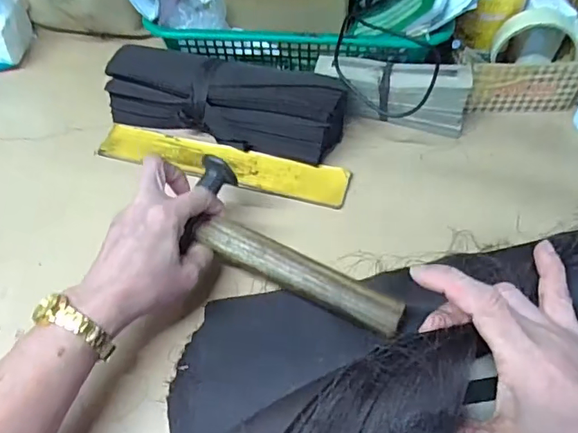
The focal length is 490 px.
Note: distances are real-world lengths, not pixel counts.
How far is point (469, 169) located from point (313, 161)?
16.1cm

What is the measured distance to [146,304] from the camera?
0.346 metres

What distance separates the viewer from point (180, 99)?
527 millimetres

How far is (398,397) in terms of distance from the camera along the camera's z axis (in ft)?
0.848

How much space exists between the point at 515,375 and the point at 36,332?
28.6 centimetres

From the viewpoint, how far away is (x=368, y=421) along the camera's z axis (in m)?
0.255

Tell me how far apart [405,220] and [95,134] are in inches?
14.09

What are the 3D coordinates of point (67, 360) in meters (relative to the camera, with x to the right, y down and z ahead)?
(-0.141, 0.092, 0.301)

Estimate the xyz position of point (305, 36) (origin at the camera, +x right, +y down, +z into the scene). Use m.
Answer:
(0.017, -0.195, 0.530)

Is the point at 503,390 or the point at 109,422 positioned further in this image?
the point at 109,422

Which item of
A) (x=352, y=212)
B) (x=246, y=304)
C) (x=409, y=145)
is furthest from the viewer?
(x=409, y=145)

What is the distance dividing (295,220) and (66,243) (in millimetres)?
226

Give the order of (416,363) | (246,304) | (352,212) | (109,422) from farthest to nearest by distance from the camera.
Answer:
(352,212) > (246,304) > (109,422) > (416,363)

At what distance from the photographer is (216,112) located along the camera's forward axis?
0.525 meters

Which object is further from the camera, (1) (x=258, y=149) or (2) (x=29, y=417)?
(1) (x=258, y=149)

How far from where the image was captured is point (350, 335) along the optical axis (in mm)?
367

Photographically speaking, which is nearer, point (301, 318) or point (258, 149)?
point (301, 318)

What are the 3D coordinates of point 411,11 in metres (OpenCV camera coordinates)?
(0.130, -0.219, 0.528)

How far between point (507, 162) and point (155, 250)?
371mm

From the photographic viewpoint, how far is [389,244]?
457mm

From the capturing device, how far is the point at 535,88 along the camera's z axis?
1.777 ft

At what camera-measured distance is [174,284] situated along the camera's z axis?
1.180ft

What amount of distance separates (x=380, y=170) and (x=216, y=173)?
18.0 centimetres
